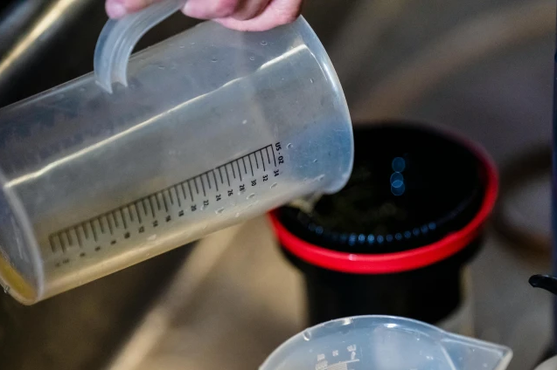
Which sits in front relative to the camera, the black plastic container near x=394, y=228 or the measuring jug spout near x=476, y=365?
The measuring jug spout
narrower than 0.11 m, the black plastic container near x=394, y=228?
Nope
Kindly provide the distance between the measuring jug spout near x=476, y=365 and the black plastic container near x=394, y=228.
~225 mm
